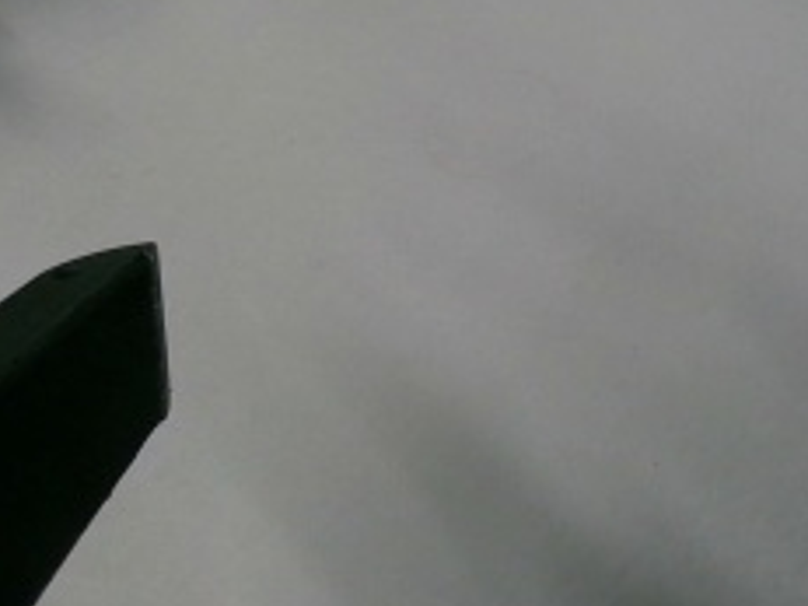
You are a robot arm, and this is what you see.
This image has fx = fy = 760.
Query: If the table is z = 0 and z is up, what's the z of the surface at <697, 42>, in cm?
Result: About 0.0 cm
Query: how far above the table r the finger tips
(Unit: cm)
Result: About 5.9 cm
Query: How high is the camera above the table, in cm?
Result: About 15.1 cm
